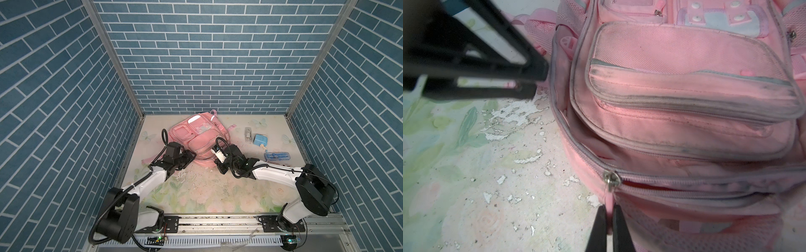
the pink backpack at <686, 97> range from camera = 127 millimeters.
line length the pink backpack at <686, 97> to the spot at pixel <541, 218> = 208 millimeters.
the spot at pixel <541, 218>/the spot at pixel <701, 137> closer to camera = The spot at pixel <701, 137>.
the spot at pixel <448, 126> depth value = 231 millimeters.
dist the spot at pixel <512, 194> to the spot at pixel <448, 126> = 164 millimeters.
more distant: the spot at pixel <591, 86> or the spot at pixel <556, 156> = The spot at pixel <556, 156>.
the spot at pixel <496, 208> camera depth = 185 millimeters.
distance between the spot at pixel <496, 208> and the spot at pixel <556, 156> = 95 millimeters.
